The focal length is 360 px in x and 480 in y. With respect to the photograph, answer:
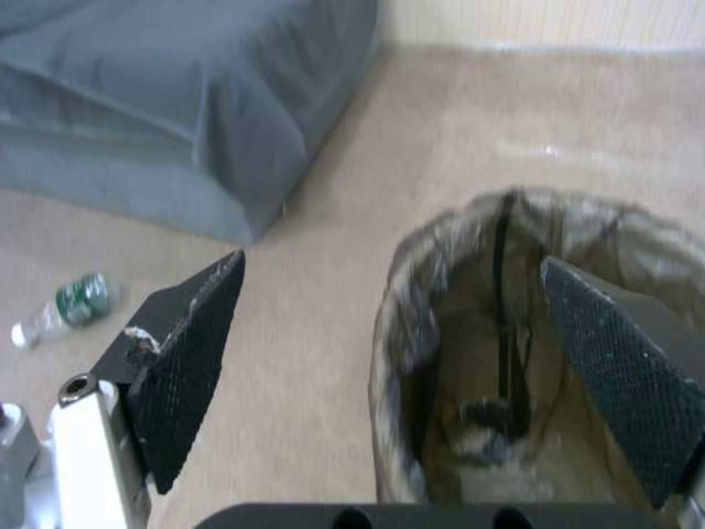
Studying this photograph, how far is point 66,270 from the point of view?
0.750m

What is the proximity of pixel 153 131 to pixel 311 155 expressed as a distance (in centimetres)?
33.8

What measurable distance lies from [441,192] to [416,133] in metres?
0.189

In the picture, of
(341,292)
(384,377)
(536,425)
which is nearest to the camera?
(384,377)

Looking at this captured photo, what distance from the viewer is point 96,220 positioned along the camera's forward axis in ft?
2.755

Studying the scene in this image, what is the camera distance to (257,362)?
1.826 ft

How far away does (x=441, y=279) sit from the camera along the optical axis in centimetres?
26.7

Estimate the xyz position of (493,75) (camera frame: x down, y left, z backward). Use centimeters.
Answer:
(-39.4, -38.3, -97.0)

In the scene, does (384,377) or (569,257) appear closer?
(384,377)

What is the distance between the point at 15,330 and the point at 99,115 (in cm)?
32.0

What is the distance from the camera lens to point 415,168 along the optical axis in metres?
0.782

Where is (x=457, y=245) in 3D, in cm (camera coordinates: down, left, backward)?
(-1.3, -7.9, -27.2)

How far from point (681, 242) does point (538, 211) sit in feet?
0.284

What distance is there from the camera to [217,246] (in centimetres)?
72.5

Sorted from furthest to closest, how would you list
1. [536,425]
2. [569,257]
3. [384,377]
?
[536,425] → [569,257] → [384,377]

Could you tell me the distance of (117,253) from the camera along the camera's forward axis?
2.484 feet

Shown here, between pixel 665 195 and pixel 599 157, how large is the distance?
12.5cm

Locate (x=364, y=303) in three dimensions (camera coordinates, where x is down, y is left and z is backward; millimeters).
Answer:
(44, -19, -592)

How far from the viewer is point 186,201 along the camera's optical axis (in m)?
0.699

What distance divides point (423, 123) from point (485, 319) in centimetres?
63.0

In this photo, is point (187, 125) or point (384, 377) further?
point (187, 125)

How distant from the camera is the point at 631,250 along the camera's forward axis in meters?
0.254

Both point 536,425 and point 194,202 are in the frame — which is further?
point 194,202
